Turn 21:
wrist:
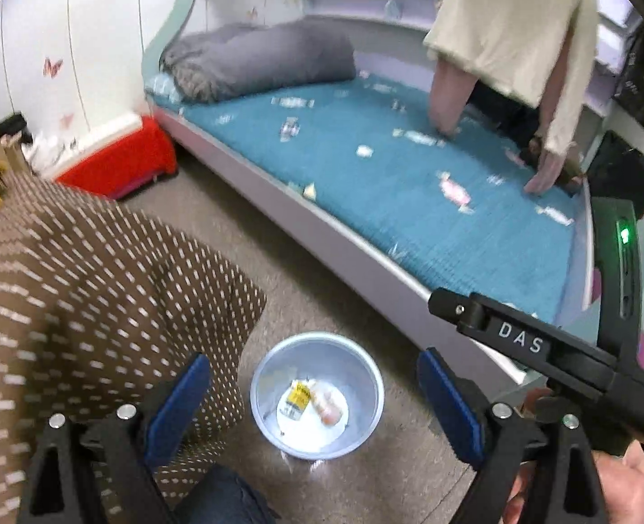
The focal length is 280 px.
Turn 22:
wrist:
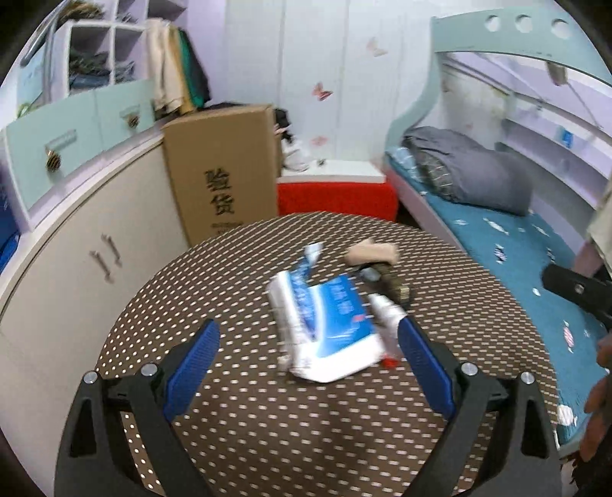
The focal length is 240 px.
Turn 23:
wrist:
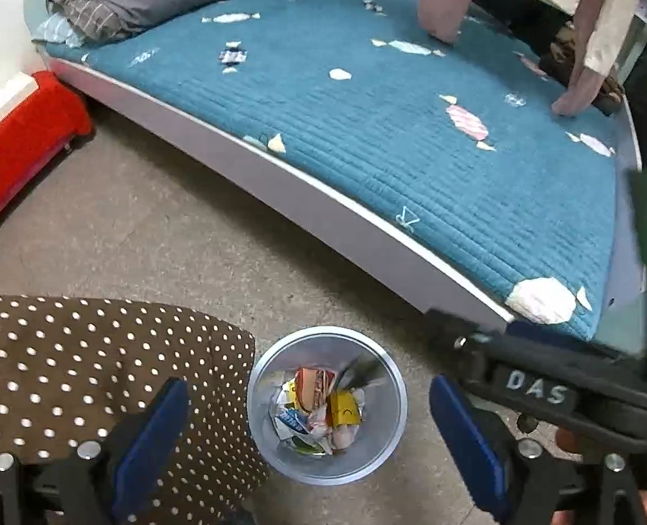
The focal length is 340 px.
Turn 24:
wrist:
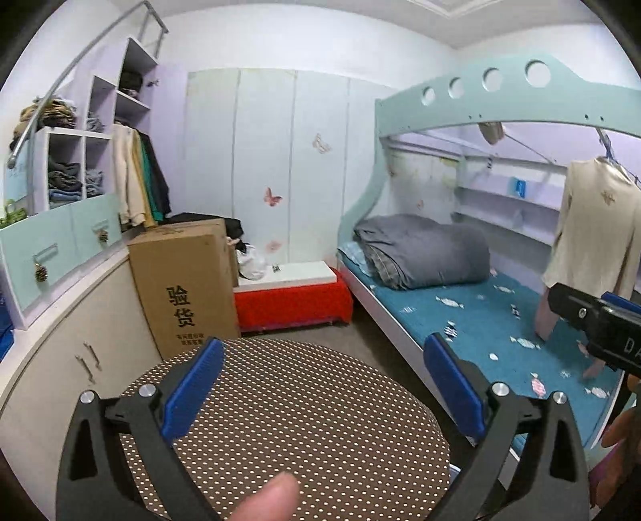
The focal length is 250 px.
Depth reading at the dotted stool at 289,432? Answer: Around 0.312 meters.
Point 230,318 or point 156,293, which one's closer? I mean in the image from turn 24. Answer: Pretty sure it's point 156,293.
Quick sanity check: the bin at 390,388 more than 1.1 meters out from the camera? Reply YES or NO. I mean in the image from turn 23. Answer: NO.
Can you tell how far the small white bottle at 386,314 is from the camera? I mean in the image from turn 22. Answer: I'd say 0.226 meters.
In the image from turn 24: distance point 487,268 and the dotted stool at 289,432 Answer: ~1.692 meters
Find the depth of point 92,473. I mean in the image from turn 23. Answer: 0.055 meters, roughly.
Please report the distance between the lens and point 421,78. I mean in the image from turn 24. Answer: About 1.547 meters from the camera.
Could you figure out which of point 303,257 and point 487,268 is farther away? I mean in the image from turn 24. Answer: Point 303,257 sits farther back.
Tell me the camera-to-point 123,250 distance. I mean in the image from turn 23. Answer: Roughly 0.864 meters.
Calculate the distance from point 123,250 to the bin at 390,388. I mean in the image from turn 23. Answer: Best guess: 0.815 meters.
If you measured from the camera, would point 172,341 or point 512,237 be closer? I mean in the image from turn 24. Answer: Going with point 172,341.
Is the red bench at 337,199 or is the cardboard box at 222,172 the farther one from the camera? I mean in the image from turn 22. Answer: The red bench, it's more distant.
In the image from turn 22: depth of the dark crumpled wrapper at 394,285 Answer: Roughly 0.252 meters.
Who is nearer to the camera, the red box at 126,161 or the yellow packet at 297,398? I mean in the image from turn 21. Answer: The yellow packet, I think.
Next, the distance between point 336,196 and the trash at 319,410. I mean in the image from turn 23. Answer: About 0.420 meters, straight-line.
